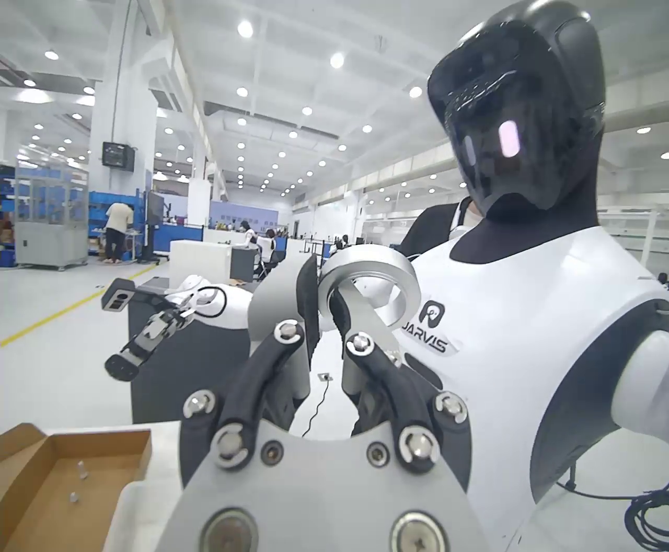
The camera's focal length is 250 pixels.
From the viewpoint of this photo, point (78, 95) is 4695 mm away.
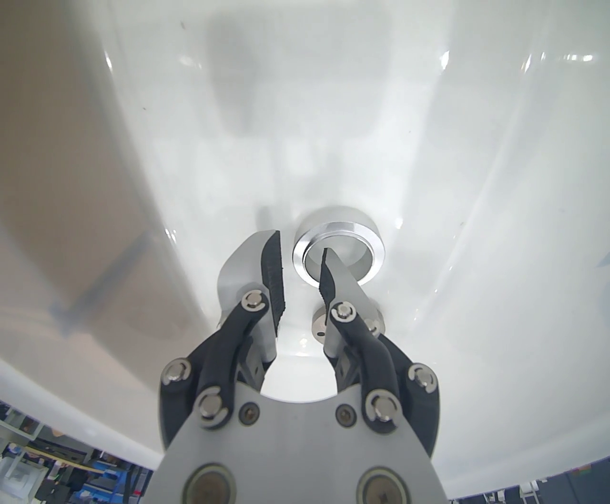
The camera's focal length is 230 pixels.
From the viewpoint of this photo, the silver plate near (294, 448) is 52 mm away.
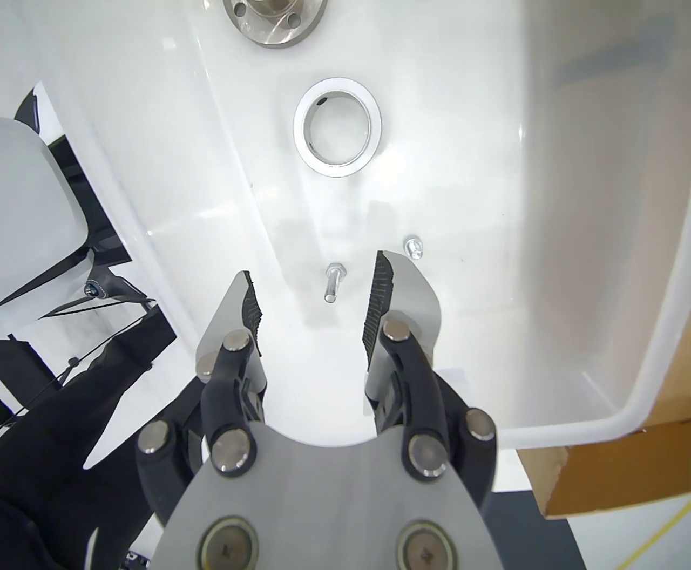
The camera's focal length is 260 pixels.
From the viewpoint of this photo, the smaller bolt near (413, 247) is 171 mm away.
